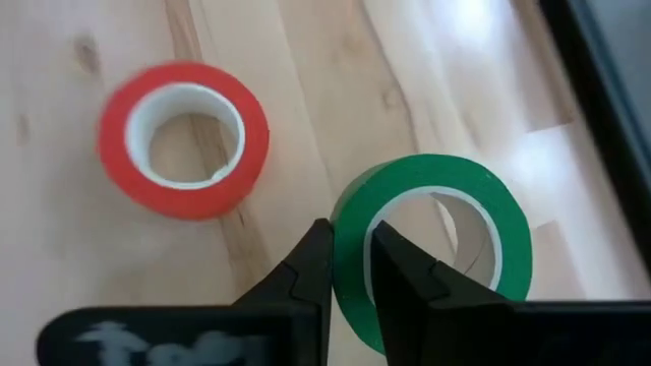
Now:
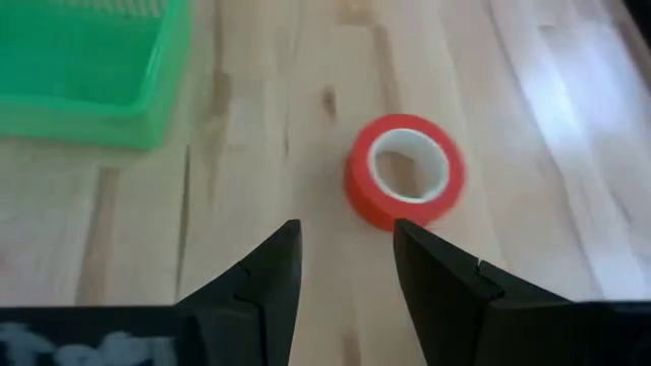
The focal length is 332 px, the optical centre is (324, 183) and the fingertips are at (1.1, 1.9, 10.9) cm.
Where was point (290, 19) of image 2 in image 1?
out of view
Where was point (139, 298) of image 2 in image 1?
out of view
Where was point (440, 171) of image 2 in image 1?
[239, 134]
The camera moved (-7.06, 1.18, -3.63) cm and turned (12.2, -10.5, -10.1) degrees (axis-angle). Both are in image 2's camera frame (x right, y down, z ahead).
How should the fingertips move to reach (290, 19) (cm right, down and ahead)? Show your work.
Match in image 1: out of view, so can't triangulate
Depth by eye ≈ 23.1 cm
Right of the camera = (x - centre x) * depth / focal length = (290 - 324) * 23.1 / 332 = -2.4 cm
Down from the camera = (y - centre y) * depth / focal length = (19 - 183) * 23.1 / 332 = -11.4 cm
Offset = (right, down, depth) - fingertips = (-2.4, -11.4, 23.1) - (1.1, 1.9, 10.9) = (-3.5, -13.3, 12.2) cm
Is that point where the fingertips would close? no
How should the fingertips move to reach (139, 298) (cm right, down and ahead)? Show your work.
Match in image 1: out of view, so can't triangulate
Depth by eye ≈ 15.3 cm
Right of the camera = (x - centre x) * depth / focal length = (139 - 324) * 15.3 / 332 = -8.5 cm
Down from the camera = (y - centre y) * depth / focal length = (298 - 183) * 15.3 / 332 = 5.3 cm
Offset = (right, down, depth) - fingertips = (-8.5, 5.3, 15.3) - (1.1, 1.9, 10.9) = (-9.6, 3.4, 4.4) cm
Is that point where the fingertips would close? no
